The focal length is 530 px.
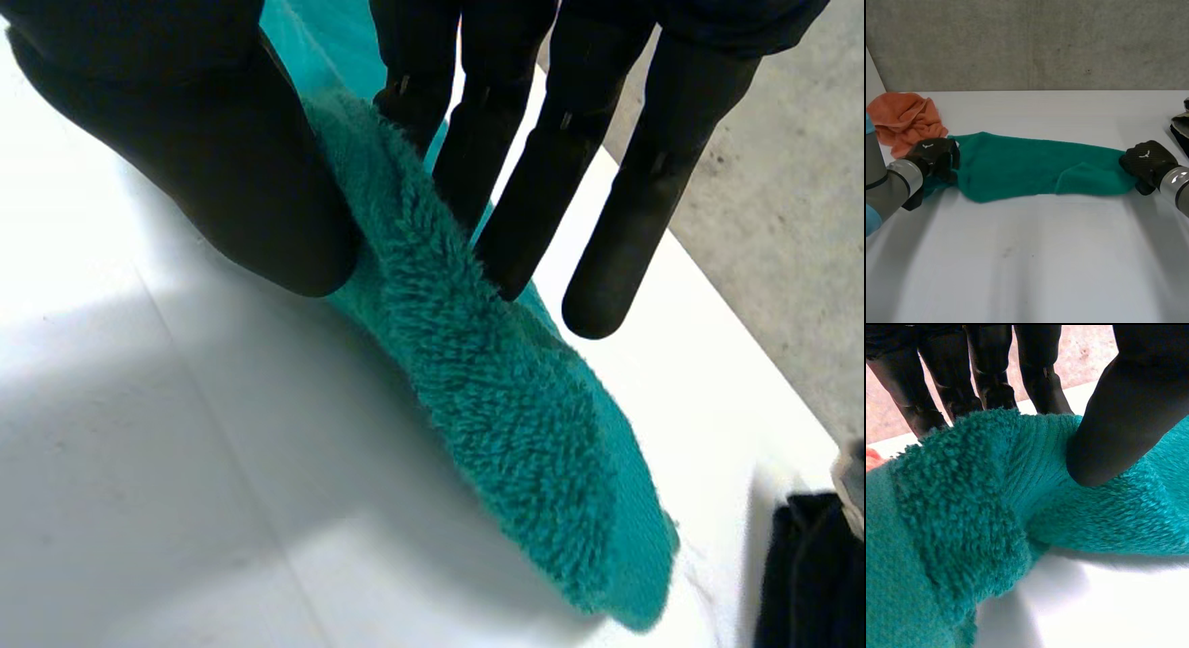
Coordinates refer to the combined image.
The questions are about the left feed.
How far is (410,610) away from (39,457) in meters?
0.101

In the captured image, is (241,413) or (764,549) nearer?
(241,413)

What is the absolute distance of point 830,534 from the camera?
0.257m

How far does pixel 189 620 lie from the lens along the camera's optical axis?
120 millimetres

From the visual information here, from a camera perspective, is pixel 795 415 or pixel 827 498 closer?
pixel 827 498

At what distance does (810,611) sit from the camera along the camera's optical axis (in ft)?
0.747

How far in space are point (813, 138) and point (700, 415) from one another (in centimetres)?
33.3

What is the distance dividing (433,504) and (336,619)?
4.5 cm

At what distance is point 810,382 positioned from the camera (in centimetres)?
53.7

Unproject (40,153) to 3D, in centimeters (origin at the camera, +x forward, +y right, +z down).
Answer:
(15.7, -11.5, -4.9)

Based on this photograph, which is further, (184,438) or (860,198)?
(860,198)

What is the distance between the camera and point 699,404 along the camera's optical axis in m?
0.339

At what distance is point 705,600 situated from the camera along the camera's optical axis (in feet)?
0.733

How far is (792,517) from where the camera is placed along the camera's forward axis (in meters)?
0.292

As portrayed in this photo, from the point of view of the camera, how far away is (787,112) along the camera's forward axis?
19.49 inches

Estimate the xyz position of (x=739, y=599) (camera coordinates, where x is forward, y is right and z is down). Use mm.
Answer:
(237, 141, 126)

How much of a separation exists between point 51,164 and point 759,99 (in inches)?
22.77

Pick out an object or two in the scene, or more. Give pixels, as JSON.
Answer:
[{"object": "green towel", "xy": [512, 419]}]
